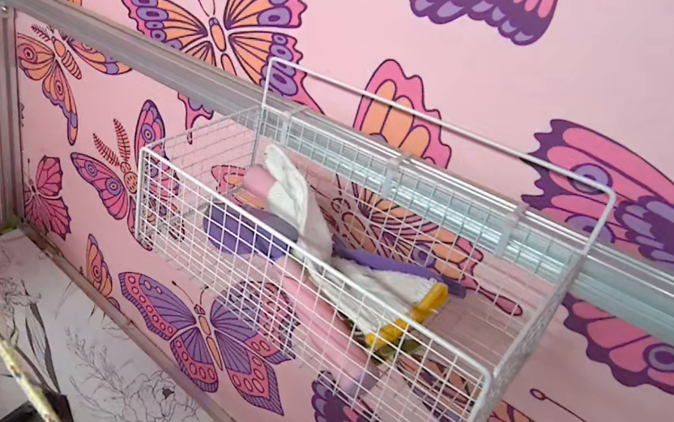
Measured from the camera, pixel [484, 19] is 44.0 cm away.
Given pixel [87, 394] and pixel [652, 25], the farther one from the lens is pixel [87, 394].
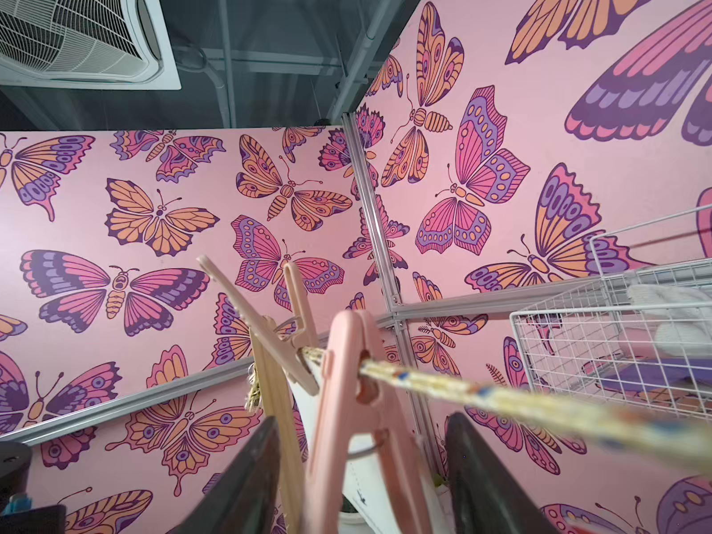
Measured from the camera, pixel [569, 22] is 34.9 cm away.
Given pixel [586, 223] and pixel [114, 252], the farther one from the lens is pixel [114, 252].
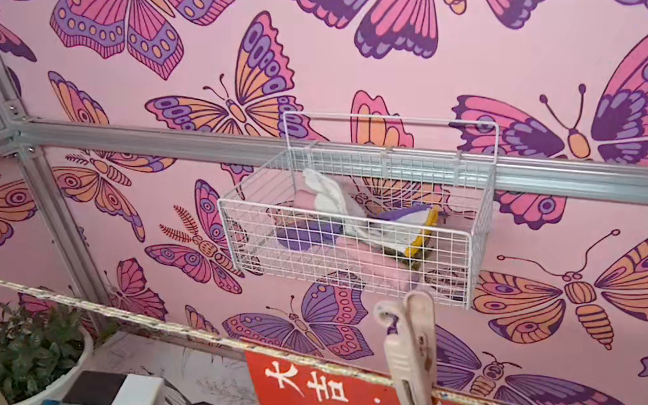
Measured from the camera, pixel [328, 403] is 21.3 cm away.
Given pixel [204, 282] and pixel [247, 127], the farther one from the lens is pixel [204, 282].
